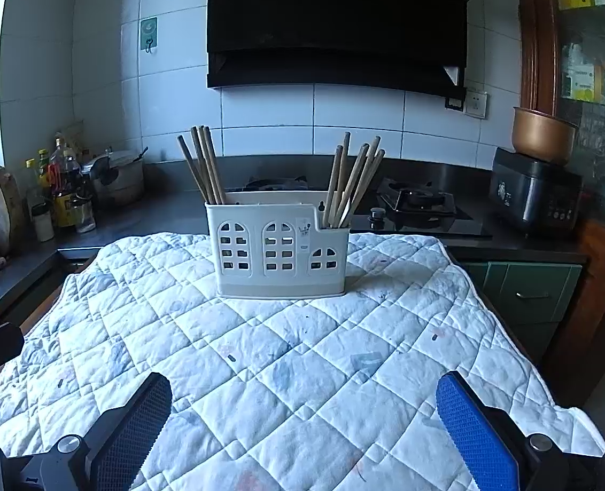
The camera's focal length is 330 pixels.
Question: What is the depth value of the spot at x=457, y=332 in millimeters? Roughly is fine. Reply in plain English.
Answer: Roughly 395 mm from the viewpoint.

Question: Which lies at a shorter distance from the camera: the spot at x=375, y=48 or the spot at x=413, y=180? Reply in plain English.
Answer: The spot at x=375, y=48 sits closer.

Question: Which is closer to the camera if you compare the spot at x=242, y=118 and the spot at x=448, y=369? Reply in plain English.
Answer: The spot at x=448, y=369, I think.

Question: What distance separates the spot at x=277, y=76 from the camera in millimeters? Roughly is fine. Reply in plain English.
Answer: It's roughly 1004 mm from the lens.

Question: How far are the spot at x=413, y=180 and the spot at x=277, y=76 from each other in millimeters? Roughly is fine. Reply in plain English.
Answer: Best guess: 619 mm.

